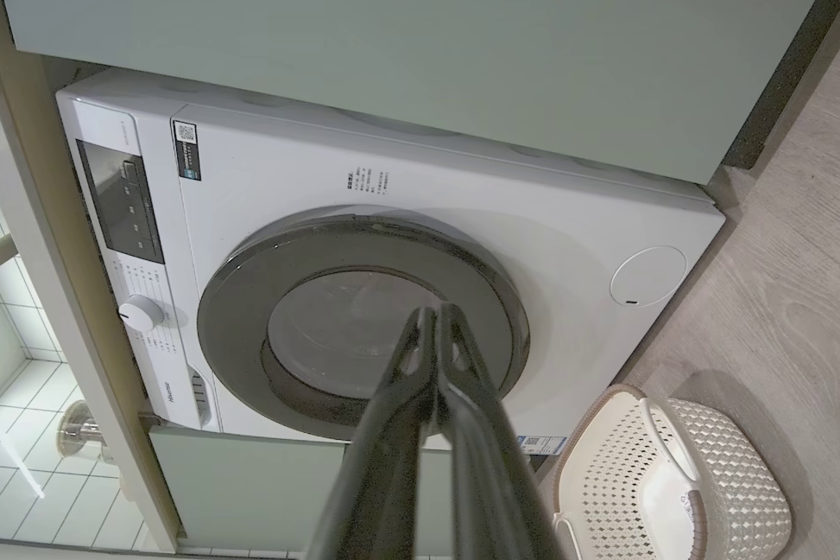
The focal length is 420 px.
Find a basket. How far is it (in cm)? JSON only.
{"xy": [669, 493], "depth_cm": 61.7}
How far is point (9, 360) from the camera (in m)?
1.161
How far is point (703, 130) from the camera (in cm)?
49.0
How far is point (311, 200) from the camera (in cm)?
50.6
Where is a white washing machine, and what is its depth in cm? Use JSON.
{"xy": [297, 219], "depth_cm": 52.0}
